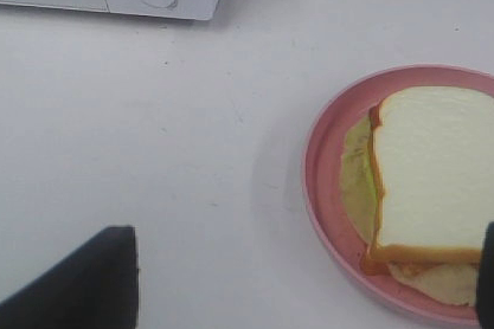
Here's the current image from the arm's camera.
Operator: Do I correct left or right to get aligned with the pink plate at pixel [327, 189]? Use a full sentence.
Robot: The pink plate at pixel [327, 189] is positioned to the gripper's right.
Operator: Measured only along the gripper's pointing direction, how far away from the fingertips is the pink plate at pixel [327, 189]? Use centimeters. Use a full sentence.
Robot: Looking down the gripper's axis, the fingertips are behind the pink plate at pixel [327, 189] by 26.7 cm.
